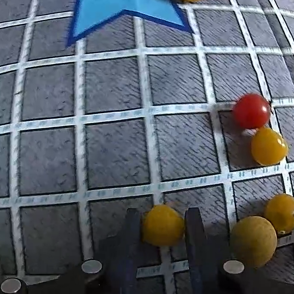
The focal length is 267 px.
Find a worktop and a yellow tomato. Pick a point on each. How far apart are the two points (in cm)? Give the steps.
Worktop: pixel (247, 59), depth ≈ 17.3 cm
Yellow tomato: pixel (162, 226), depth ≈ 11.6 cm
Difference across the image ≈ 11.3 cm
Depth difference = 17.3 - 11.6 = 5.7 cm
Total distance = √(difference across the image² + depth difference²) = √(11.3² + 5.7²) = 12.7 cm
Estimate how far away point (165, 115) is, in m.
0.152
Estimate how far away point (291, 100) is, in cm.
16.7
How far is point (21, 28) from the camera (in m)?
0.160
